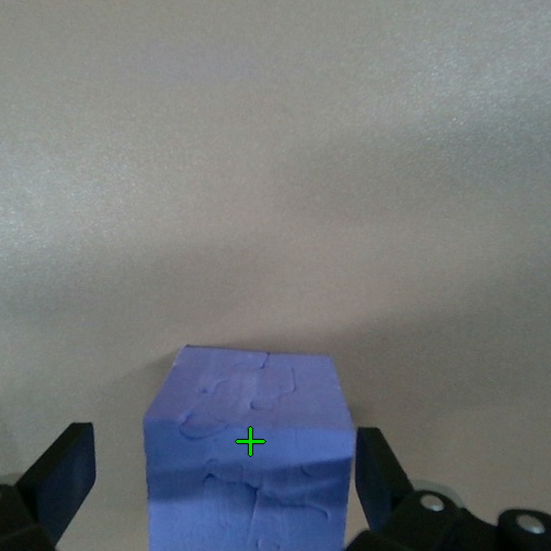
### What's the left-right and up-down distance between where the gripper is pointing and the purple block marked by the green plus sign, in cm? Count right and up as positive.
+1.0, +1.9

